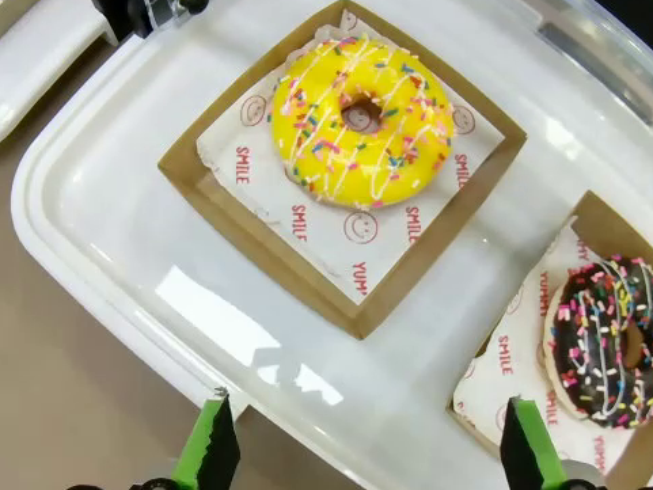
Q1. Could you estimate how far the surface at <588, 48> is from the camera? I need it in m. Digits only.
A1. 0.271

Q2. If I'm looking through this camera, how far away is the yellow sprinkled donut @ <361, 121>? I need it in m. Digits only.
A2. 0.248

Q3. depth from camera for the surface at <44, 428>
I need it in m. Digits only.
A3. 0.227

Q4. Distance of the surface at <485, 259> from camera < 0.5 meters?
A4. Yep.

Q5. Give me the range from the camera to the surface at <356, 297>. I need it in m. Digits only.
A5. 0.244

